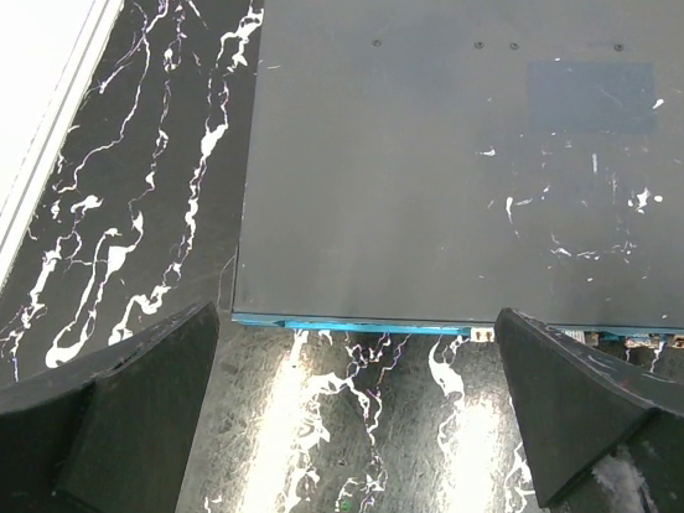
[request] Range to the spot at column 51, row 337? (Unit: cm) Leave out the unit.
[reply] 34
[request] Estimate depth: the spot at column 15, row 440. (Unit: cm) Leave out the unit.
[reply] 6
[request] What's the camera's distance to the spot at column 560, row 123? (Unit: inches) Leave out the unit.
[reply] 12
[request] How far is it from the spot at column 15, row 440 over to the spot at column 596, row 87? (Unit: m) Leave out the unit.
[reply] 0.34
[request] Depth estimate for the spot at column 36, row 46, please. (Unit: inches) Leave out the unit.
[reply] 16
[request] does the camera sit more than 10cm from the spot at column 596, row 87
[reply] Yep.
